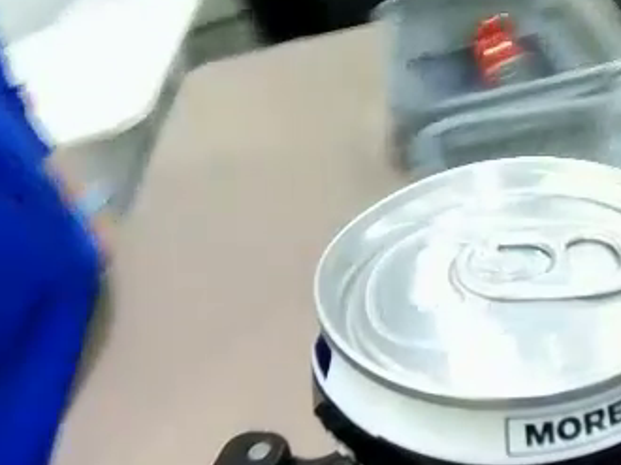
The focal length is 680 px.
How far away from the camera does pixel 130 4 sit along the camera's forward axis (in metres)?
1.374

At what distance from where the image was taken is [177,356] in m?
0.552

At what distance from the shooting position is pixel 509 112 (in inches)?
20.65

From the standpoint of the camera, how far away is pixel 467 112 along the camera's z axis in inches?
22.31

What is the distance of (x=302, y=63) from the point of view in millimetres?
895

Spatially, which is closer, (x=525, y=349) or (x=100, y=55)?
(x=525, y=349)

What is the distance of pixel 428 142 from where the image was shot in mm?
506

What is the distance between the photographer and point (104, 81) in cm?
107.9

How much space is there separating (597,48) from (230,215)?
40.8 cm

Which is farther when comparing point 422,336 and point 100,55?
point 100,55

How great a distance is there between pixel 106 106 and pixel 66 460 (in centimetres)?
63.6

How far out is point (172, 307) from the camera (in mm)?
600

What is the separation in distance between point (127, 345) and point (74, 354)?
0.158 ft

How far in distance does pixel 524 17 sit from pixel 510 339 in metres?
0.793

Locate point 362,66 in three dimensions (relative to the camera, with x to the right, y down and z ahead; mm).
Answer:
(63, -209, 845)

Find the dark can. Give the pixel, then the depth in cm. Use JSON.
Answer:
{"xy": [514, 343], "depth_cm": 9.1}

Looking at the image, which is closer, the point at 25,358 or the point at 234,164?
the point at 25,358

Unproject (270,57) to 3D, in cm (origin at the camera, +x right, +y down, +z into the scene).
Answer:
(-6.1, -24.5, 94.3)
